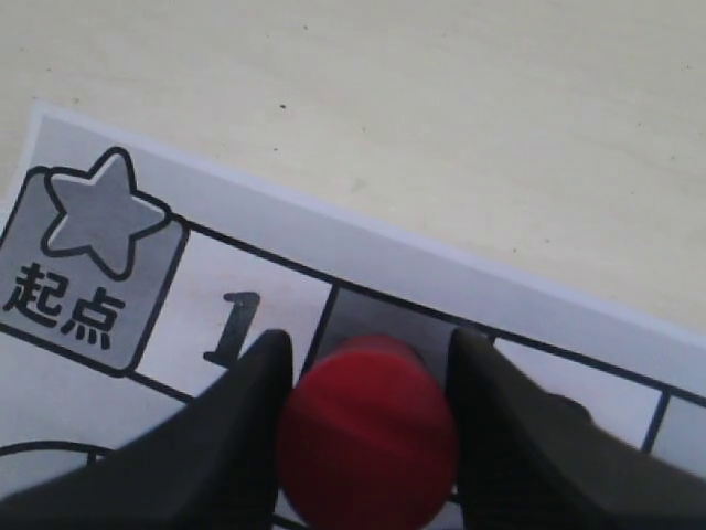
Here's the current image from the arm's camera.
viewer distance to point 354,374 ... 3.8 inches
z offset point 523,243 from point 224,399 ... 2.7 inches
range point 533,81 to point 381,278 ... 2.8 inches
